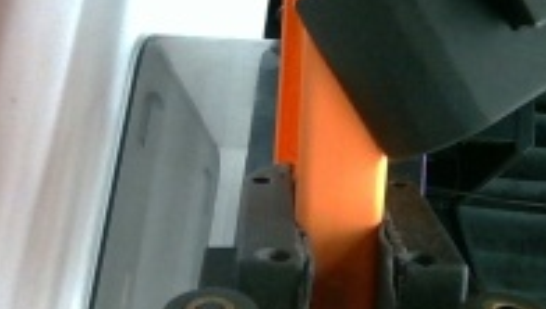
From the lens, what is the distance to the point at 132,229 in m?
0.22

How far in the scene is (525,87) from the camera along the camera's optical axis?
0.07m

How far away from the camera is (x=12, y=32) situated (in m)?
0.13

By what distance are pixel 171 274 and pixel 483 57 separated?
0.23 meters

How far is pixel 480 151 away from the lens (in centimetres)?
154.8

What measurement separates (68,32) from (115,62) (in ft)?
0.11

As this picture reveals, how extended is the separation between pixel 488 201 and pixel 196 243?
2063mm

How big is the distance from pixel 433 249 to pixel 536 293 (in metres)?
2.31

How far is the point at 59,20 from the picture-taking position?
15.4cm

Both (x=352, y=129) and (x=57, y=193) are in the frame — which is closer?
(x=352, y=129)

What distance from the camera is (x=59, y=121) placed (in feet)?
0.52

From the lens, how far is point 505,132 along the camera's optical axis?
4.578 feet

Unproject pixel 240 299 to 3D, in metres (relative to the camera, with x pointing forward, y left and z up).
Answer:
(0.062, 0.003, -0.015)

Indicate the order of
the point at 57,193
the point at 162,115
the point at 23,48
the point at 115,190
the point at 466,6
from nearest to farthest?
the point at 466,6, the point at 23,48, the point at 57,193, the point at 115,190, the point at 162,115

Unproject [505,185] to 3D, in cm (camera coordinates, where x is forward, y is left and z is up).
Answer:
(221.3, -84.7, -11.3)

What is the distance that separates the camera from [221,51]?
208mm

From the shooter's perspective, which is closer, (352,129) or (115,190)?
(352,129)

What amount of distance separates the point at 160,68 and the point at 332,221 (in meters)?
0.15

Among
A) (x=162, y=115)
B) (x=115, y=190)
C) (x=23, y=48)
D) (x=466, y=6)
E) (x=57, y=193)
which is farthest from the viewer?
(x=162, y=115)

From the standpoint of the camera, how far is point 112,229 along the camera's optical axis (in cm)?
18.9

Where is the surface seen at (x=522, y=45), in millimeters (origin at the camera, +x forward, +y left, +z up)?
(64, -26, 11)
